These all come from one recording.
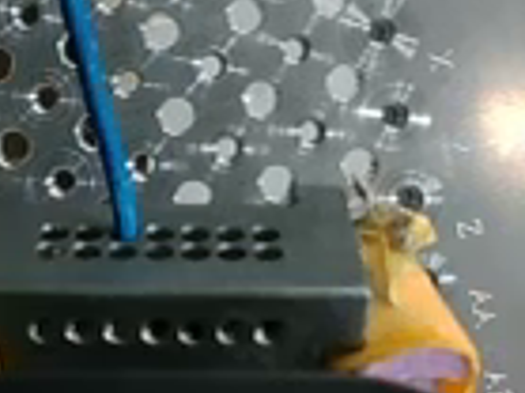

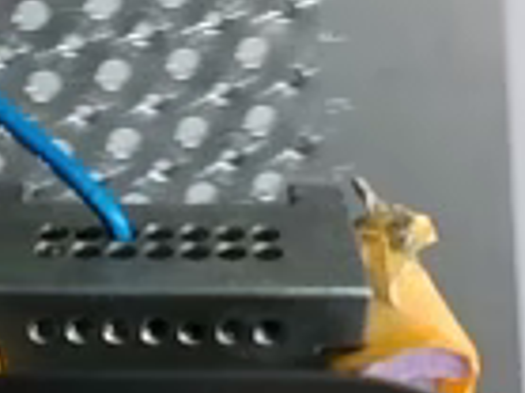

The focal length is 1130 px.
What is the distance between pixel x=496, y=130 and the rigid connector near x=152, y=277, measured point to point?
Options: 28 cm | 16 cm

28 cm

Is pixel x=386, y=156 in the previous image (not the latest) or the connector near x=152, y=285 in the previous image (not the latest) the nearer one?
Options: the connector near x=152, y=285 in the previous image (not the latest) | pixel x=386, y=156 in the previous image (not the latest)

the connector near x=152, y=285 in the previous image (not the latest)

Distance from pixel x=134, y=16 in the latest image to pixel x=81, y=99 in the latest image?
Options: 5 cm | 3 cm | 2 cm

3 cm

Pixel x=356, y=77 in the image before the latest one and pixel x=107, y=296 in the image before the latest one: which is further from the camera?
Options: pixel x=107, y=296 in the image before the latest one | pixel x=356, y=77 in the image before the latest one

pixel x=356, y=77 in the image before the latest one

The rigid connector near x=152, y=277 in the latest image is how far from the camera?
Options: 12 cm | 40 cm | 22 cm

12 cm

